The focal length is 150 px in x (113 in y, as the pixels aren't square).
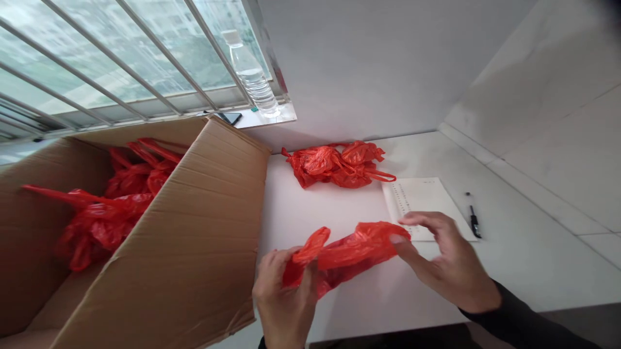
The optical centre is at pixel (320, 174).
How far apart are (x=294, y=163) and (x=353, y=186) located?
196 millimetres

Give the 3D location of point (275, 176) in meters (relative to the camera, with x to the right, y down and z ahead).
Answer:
(-0.156, 0.008, 0.531)

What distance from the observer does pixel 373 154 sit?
454mm

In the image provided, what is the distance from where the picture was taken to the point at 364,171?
1.390 ft

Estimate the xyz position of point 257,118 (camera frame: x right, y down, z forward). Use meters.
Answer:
(-0.199, -0.234, 0.488)

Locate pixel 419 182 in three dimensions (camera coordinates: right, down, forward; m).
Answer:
(0.289, 0.032, 0.444)

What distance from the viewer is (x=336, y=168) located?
0.442 meters

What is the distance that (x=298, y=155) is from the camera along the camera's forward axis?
1.673ft

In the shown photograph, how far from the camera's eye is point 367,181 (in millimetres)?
439

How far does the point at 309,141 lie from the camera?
22.02 inches

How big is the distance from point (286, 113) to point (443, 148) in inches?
22.31

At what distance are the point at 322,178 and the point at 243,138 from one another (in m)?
0.273

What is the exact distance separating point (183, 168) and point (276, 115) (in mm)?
337

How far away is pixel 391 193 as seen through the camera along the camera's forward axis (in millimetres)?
423

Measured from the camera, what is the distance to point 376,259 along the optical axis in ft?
1.037

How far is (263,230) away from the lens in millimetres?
407

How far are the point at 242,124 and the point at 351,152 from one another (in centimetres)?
34.9

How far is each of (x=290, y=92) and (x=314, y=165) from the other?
0.854 feet
